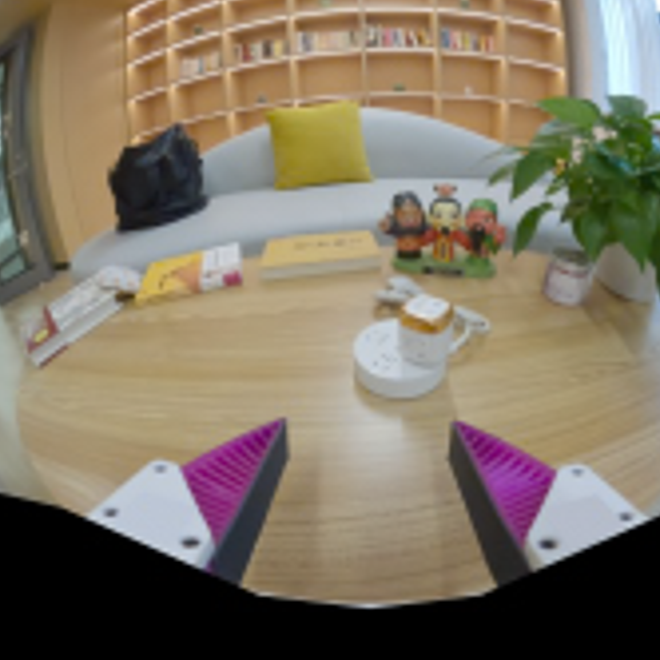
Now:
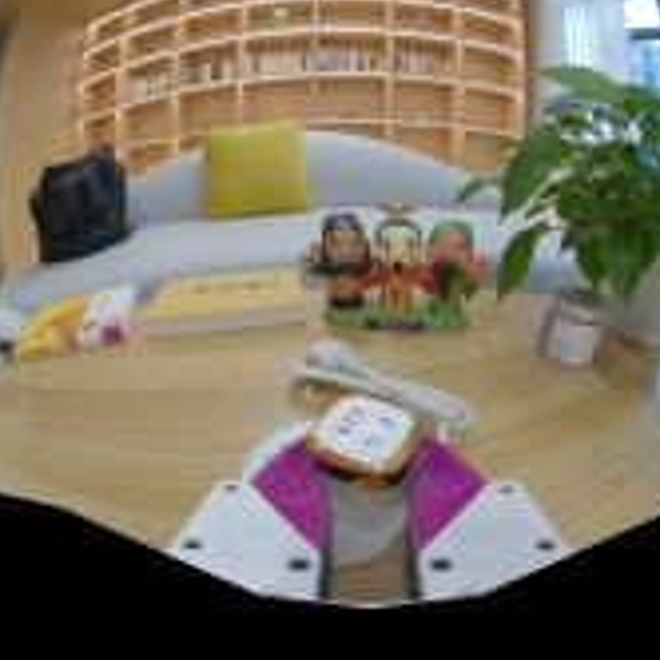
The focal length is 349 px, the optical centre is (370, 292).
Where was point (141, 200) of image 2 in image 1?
[213, 172]
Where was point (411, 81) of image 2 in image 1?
[457, 57]
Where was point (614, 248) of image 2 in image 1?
[591, 223]
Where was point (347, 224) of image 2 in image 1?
[410, 200]
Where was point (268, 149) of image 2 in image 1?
[330, 126]
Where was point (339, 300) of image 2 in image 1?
[404, 253]
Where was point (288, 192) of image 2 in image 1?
[350, 165]
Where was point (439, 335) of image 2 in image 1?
[473, 279]
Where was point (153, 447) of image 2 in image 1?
[284, 344]
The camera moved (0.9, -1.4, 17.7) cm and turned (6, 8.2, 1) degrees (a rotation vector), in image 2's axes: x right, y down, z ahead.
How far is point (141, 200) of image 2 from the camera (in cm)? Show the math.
In image 1: (213, 172)
Lens distortion: too large to triangulate
Depth: about 110.8 cm
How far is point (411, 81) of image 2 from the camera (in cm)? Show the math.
In image 1: (457, 57)
Lens distortion: too large to triangulate
Depth: about 230.7 cm
